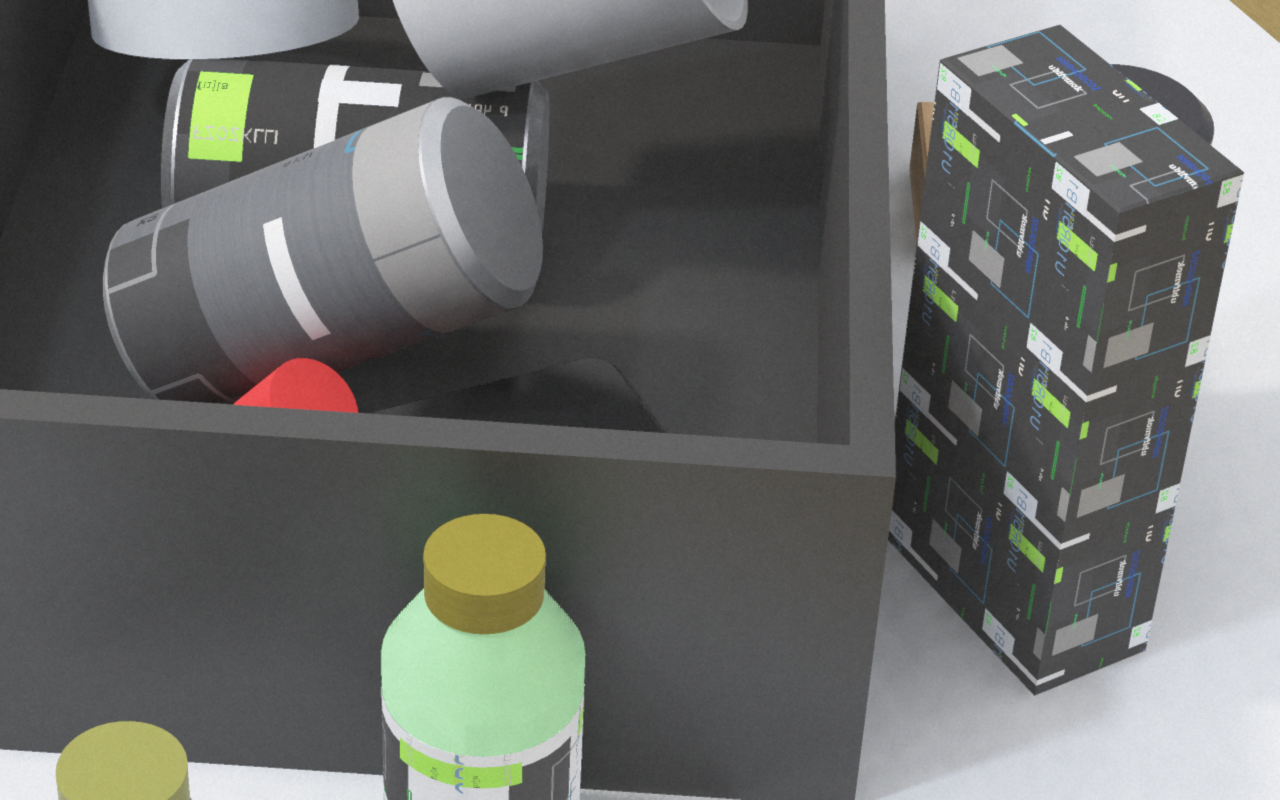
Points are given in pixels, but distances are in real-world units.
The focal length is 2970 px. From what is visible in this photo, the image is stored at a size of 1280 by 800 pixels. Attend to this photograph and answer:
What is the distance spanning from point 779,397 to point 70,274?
241mm

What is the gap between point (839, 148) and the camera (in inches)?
36.06

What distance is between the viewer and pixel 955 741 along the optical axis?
33.13 inches

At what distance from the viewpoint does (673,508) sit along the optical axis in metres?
0.755

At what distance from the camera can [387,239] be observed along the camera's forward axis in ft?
2.816

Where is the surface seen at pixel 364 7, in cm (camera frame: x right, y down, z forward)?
(-10.4, -14.8, 112.0)

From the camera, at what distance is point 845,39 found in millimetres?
924

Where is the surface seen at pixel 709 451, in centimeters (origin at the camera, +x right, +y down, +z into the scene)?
(1.8, 1.3, 74.9)

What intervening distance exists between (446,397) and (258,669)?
0.524ft

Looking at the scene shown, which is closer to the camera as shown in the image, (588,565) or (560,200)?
(588,565)

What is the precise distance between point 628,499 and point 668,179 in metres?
0.311

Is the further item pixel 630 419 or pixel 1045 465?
pixel 630 419

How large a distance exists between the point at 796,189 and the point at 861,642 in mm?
299

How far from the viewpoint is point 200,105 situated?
0.958 metres

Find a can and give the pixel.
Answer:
(326, 257)

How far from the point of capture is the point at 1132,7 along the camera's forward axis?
115.7cm

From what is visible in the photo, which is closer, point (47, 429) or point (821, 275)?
point (47, 429)

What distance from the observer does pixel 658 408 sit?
947 millimetres
